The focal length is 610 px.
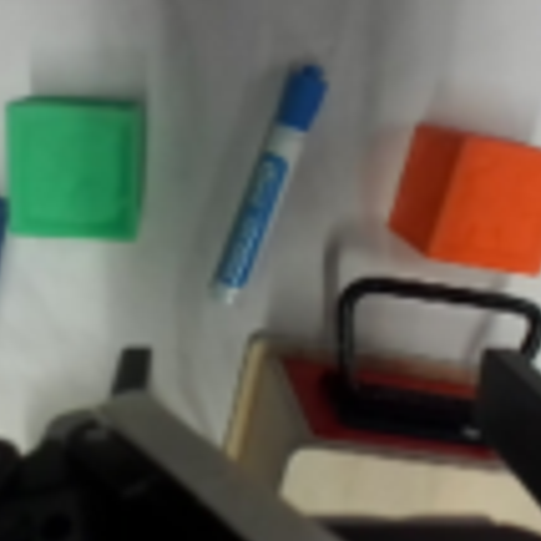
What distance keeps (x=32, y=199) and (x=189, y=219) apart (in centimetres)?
8.7

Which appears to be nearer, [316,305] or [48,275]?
[48,275]

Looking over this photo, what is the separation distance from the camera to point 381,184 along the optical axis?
323 millimetres

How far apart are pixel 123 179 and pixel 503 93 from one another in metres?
0.193

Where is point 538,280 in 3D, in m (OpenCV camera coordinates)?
(0.144, 0.006, 0.353)

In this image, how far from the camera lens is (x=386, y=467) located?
25.1 cm

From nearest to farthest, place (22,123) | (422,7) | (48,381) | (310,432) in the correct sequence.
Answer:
(22,123) < (310,432) < (422,7) < (48,381)

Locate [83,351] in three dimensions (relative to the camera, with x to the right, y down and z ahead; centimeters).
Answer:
(-10.3, 4.5, 32.6)

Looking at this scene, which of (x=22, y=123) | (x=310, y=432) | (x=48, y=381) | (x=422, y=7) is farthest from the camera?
(x=48, y=381)

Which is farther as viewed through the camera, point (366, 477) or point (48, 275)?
point (48, 275)

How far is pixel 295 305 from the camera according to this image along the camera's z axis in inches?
13.23

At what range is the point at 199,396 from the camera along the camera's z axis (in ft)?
1.130

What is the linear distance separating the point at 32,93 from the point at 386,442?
0.227 metres

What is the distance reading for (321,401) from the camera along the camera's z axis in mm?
293

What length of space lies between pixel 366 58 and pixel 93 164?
14.2 centimetres

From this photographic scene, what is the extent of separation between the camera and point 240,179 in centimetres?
31.0

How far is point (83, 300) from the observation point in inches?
12.47

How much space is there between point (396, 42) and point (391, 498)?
0.679ft

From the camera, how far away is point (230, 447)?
34.7cm

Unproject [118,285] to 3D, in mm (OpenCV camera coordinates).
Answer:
(-81, 8, 317)

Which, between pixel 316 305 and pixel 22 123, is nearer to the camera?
pixel 22 123

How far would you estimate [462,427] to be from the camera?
0.300m

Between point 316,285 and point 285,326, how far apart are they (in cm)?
2.8
